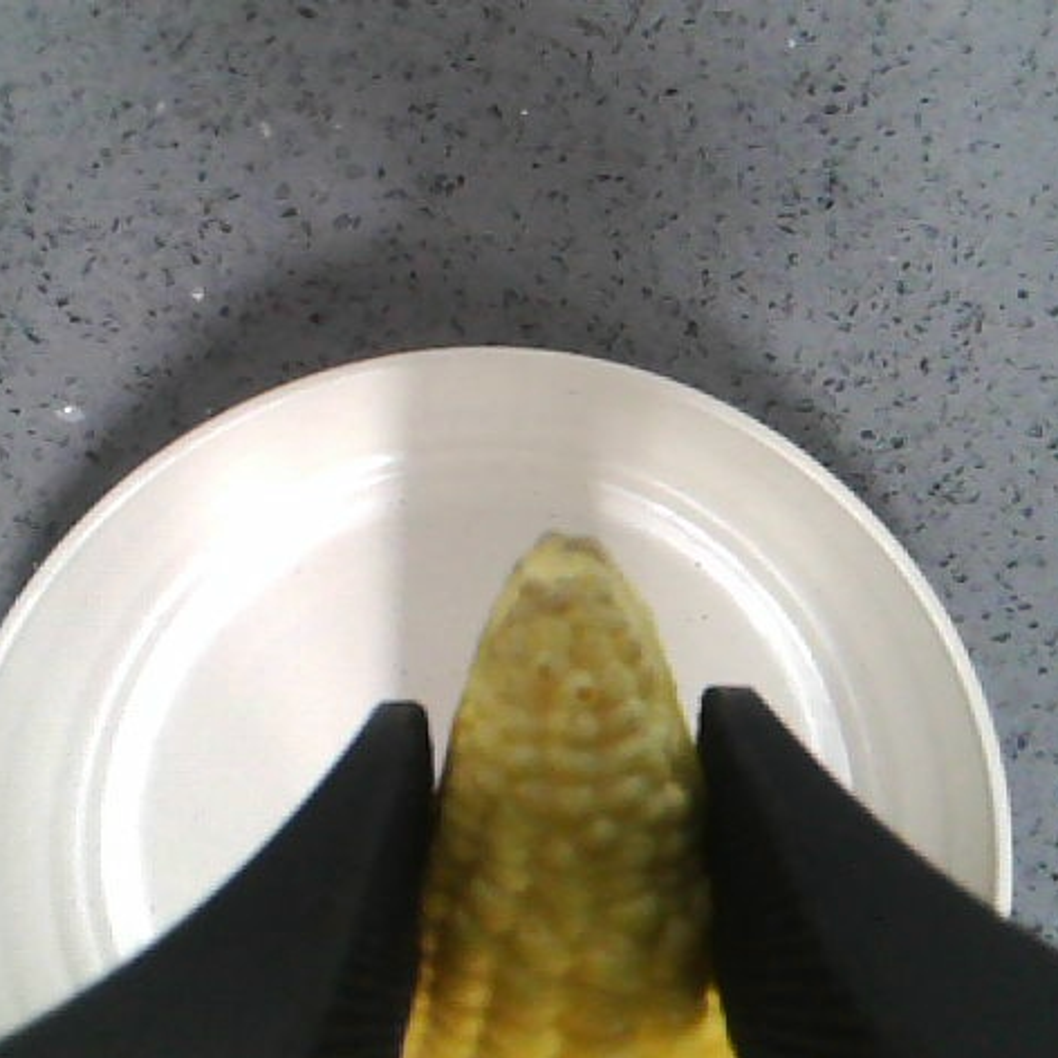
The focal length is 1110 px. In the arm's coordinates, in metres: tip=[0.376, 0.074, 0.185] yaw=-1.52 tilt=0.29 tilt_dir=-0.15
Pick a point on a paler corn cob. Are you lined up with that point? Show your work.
Paler corn cob: pixel (568, 832)
Spot straight below the gripper: (566, 758)
Offset right in the image ~ -0.001 m
Offset up in the image ~ 0.001 m
Image right, in the arm's axes = (cos(yaw), sin(yaw)) = (cos(-1.52), sin(-1.52)) = (0.051, -0.999)
Image up, in the arm's axes = (-sin(yaw), cos(yaw)) = (0.999, 0.051)
Move = offset right * image right + offset up * image up = -0.001 * (0.051, -0.999) + 0.001 * (0.999, 0.051) = (0.001, 0.001) m
Target = tip + move = (0.376, 0.074) + (0.001, 0.001) = (0.377, 0.075) m
Distance to move = sqrt(0.001**2 + 0.001**2) = 0.001 m
Lined up (within 0.02 m)? 0.001 < 0.02, so yes
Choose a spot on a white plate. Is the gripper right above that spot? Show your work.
White plate: pixel (184, 651)
Spot straight below the gripper: (566, 758)
Offset right in the image ~ -0.065 m
Offset up in the image ~ -0.014 m, ignoring height (the point only appears above the landing spot because of the viewpoint)
Image right, in the arm's axes = (cos(yaw), sin(yaw)) = (cos(-1.52), sin(-1.52)) = (0.051, -0.999)
Image up, in the arm's axes = (-sin(yaw), cos(yaw)) = (0.999, 0.051)
Move = offset right * image right + offset up * image up = -0.065 * (0.051, -0.999) + (-0.014) * (0.999, 0.051) = (-0.017, 0.064) m
Target = tip + move = (0.376, 0.074) + (-0.017, 0.064) = (0.359, 0.138) m
Distance to move = sqrt((-0.017)**2 + 0.064**2) = 0.066 m
Lined up (within 0.02 m)? 0.066 >= 0.02, so no
